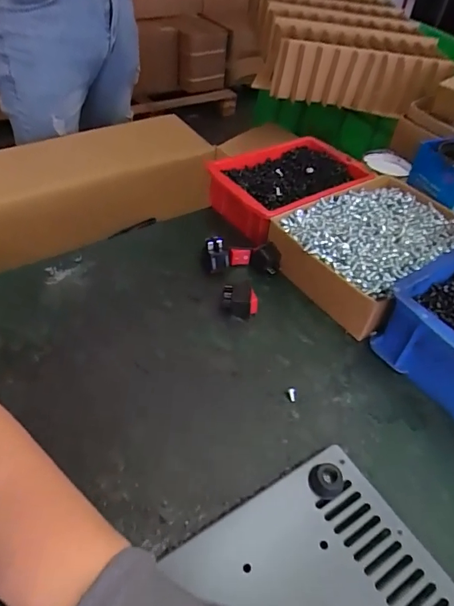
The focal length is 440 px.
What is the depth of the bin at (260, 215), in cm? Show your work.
Edge pixels: (207, 165), (374, 176)
Actual span ≈ 22.7 cm
Apparent span = sqrt((374 - 207)^2 + (176 - 165)^2) = 167 px
Distance = focal length * actual span / apparent span = 440 * 22.7 / 167 = 59.8 cm
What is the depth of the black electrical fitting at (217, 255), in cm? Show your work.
Edge pixels: (214, 236), (220, 271)
Actual span ≈ 4.0 cm
Apparent span = sqrt((220 - 214)^2 + (271 - 236)^2) = 36 px
Distance = focal length * actual span / apparent span = 440 * 4.0 / 36 = 48.9 cm
